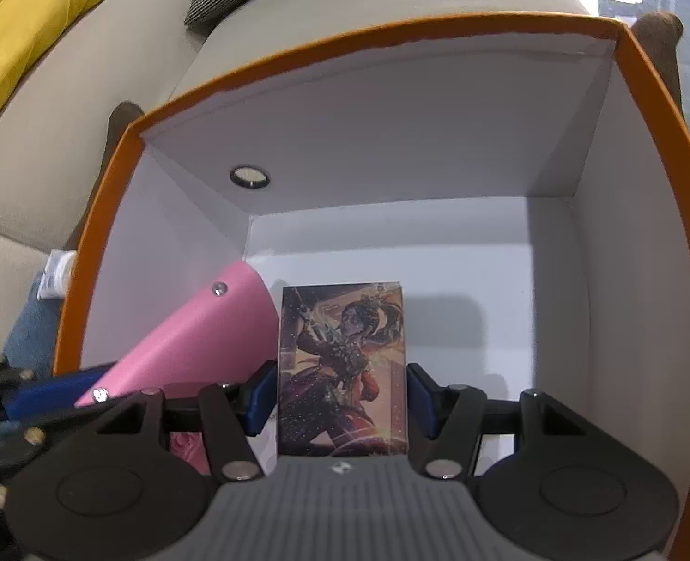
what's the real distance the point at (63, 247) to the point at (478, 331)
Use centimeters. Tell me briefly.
Approximately 47.8 centimetres.
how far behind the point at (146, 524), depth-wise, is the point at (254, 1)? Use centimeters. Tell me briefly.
That's about 39.2 centimetres.
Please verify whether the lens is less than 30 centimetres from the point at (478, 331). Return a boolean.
True
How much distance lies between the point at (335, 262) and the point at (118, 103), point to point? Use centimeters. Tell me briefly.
About 51.7 centimetres, straight-line.
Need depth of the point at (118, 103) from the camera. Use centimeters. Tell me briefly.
The depth is 42.3 centimetres.
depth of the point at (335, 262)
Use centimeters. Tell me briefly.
The depth is 18.7 centimetres.
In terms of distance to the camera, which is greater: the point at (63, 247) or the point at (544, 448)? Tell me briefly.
The point at (63, 247), I'd say.
